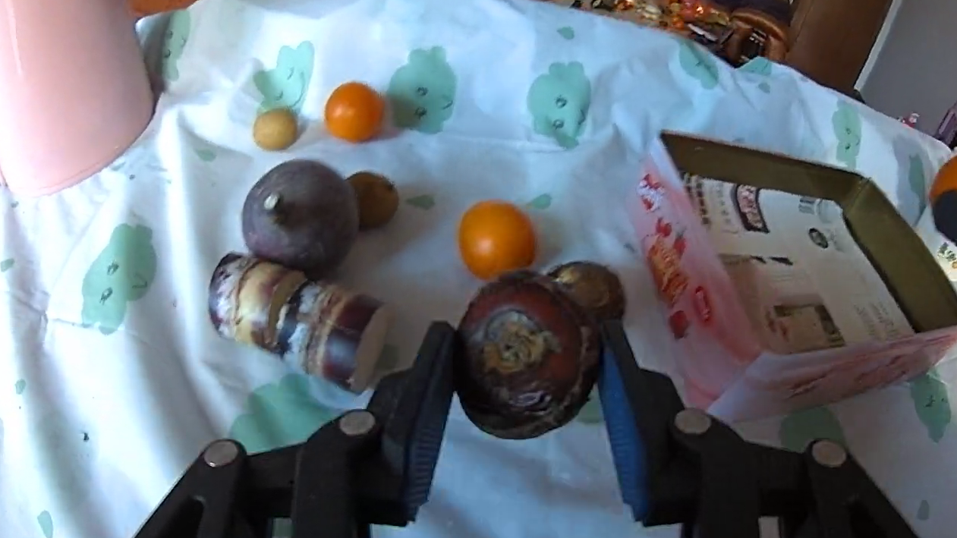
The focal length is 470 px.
Operator: I'm wondering whether the purple-brown round fruit at <527, 364> is less wide than 3 inches. (yes/no)
Robot: yes
Operator: How much distance separates the camera from the purple-brown round fruit at <527, 364>? (in inches) No need to be exact. Spell it out.
Robot: four inches
Operator: What's the spatial distance between the purple-brown round fruit at <527, 364> and the dark brown fruit at <376, 190>? (in inches) No need to be exact. Spell it out.
Robot: five inches
